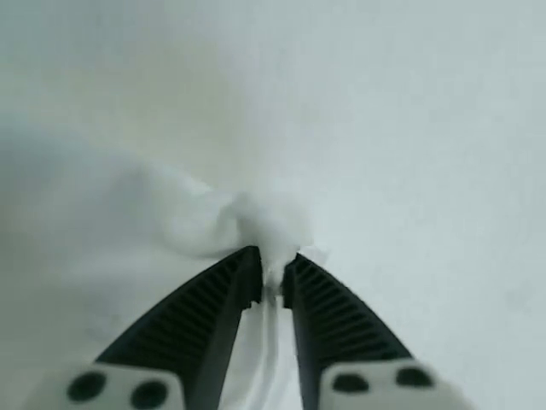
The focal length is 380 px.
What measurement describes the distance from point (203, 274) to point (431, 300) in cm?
10.5

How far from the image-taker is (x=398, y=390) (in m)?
0.074

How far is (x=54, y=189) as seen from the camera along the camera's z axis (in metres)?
0.151

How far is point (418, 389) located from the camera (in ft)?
0.245

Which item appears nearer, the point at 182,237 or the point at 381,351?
the point at 381,351

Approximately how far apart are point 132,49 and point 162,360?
11.0cm

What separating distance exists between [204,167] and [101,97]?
0.148ft

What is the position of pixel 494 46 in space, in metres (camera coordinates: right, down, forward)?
(0.079, -0.058, 0.142)

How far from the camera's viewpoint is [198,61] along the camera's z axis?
14.1 cm

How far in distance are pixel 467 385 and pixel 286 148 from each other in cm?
13.9

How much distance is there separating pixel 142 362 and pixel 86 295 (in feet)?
0.300

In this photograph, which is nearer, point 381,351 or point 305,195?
point 381,351

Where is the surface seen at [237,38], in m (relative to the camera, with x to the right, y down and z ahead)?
(-0.016, -0.060, 0.140)

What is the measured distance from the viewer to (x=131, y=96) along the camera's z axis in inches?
5.67

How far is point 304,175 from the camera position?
0.153 meters

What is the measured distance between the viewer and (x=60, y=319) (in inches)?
6.21

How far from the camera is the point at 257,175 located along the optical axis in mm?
153

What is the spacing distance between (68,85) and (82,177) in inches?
1.34

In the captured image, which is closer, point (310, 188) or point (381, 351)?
point (381, 351)

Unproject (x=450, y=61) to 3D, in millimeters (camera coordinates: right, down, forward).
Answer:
(63, -53, 143)

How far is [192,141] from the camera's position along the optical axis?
0.149 meters
